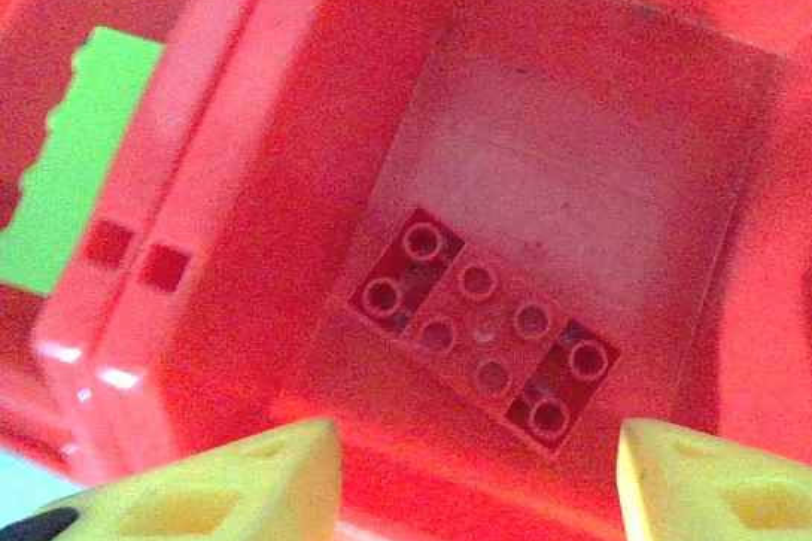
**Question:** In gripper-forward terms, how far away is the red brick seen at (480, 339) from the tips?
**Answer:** Approximately 48 millimetres.

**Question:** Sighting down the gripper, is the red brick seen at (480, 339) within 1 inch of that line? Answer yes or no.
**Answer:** Yes

